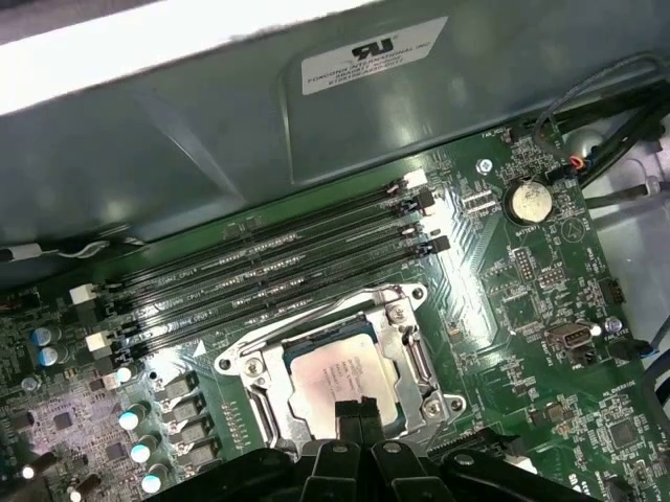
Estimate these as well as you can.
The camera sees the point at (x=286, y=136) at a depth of 11.5 centimeters.
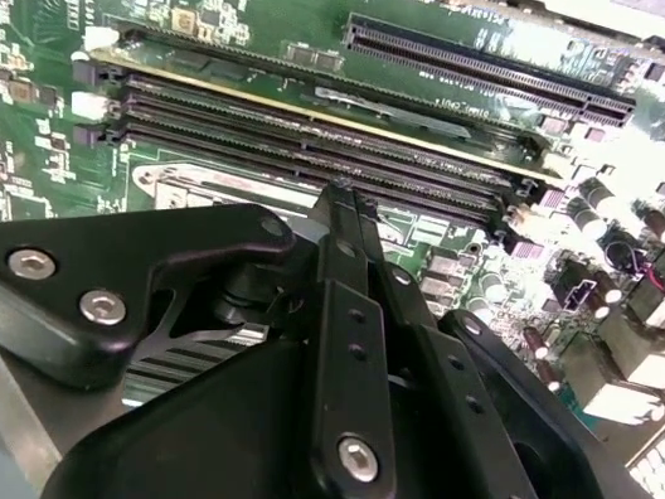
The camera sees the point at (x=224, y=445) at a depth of 6.4 centimeters.
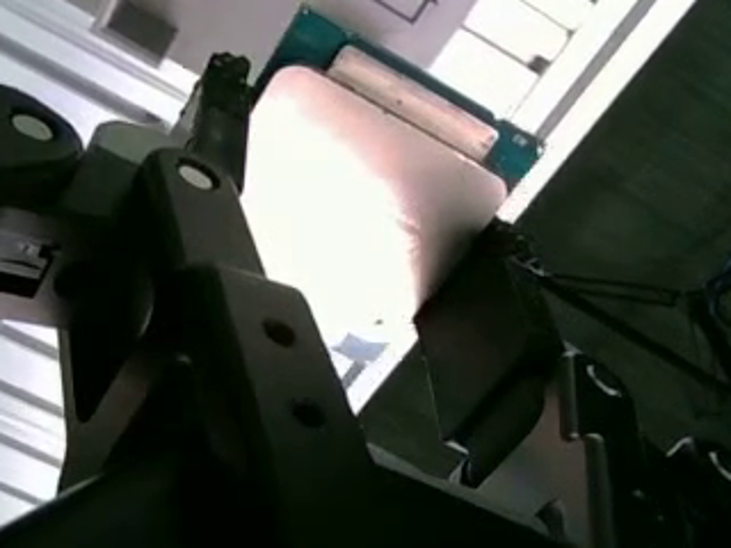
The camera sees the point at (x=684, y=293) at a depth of 138.5 centimeters.
